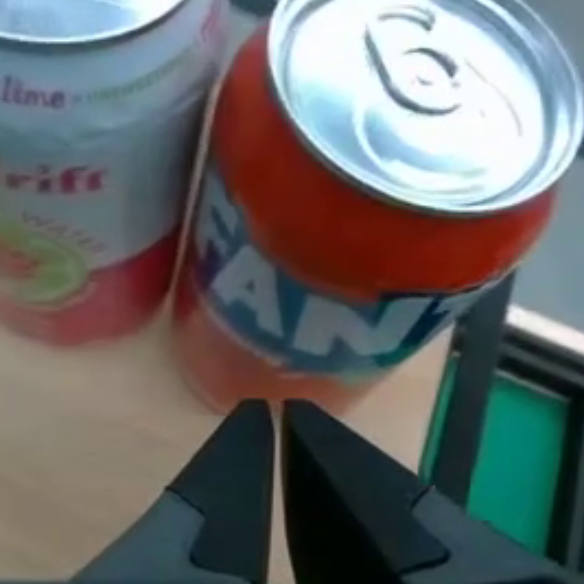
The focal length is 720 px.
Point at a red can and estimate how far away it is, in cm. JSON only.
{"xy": [396, 123], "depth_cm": 11.3}
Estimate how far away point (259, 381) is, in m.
0.175
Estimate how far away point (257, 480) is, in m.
0.077
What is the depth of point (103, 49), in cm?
11.1
